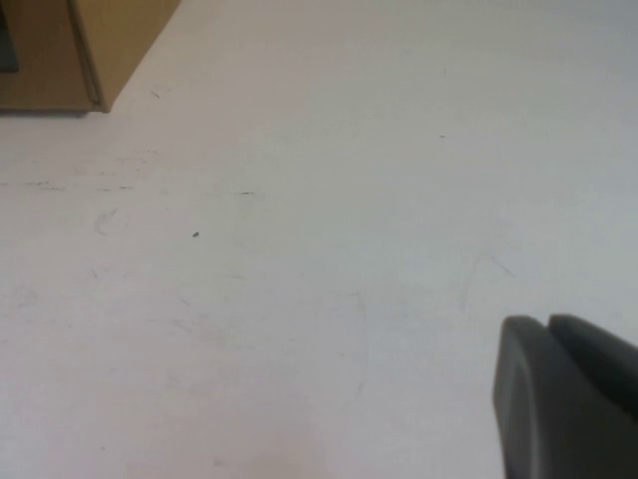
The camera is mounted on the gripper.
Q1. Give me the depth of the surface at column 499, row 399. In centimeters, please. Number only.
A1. 11.7

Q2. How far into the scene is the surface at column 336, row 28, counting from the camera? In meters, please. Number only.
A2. 0.592

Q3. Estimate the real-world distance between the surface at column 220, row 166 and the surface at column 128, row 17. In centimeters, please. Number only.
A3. 18.3

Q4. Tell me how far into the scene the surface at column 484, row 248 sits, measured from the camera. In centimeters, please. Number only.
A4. 34.3

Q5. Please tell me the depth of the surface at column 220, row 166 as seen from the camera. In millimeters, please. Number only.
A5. 412

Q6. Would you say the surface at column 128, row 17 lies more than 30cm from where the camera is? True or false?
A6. true

